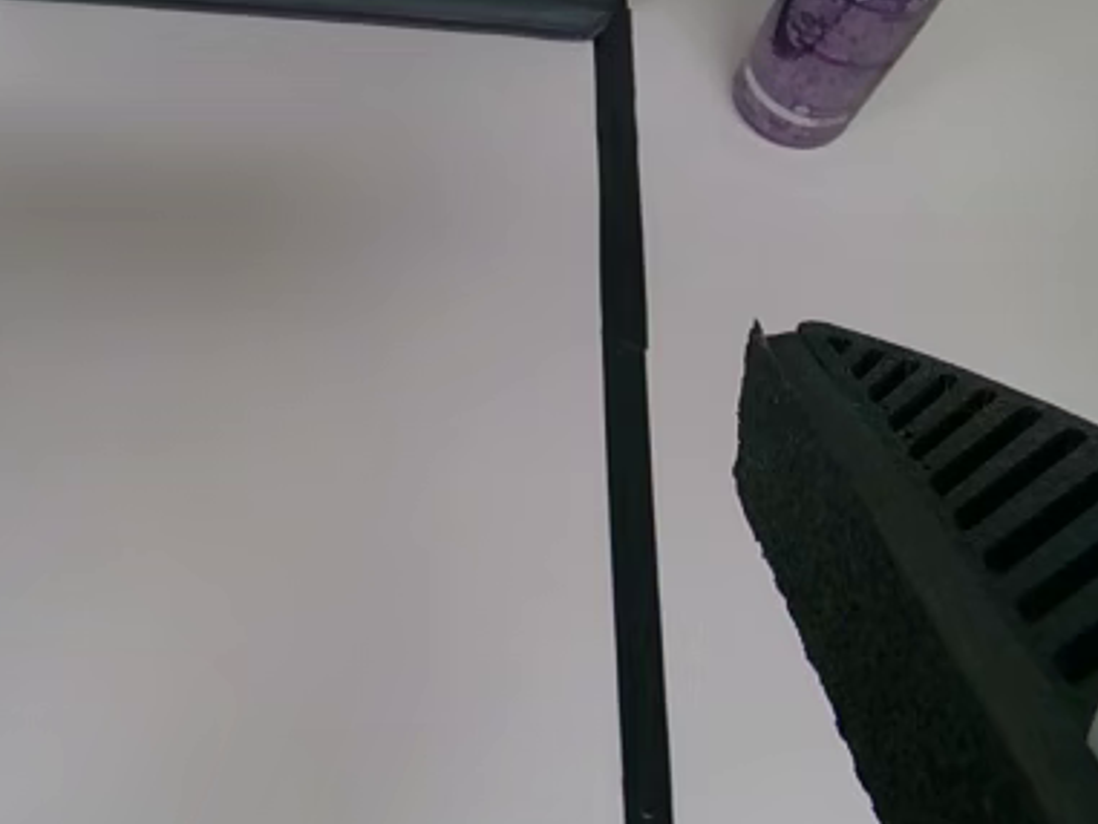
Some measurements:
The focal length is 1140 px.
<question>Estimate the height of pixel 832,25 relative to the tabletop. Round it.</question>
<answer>3 in</answer>
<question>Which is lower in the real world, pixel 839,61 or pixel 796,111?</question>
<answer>Pixel 796,111</answer>
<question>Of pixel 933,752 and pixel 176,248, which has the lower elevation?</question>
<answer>Pixel 176,248</answer>
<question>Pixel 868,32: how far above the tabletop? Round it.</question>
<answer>3 in</answer>
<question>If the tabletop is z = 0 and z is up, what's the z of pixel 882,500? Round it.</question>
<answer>14 in</answer>
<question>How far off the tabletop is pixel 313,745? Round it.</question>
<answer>0 in</answer>
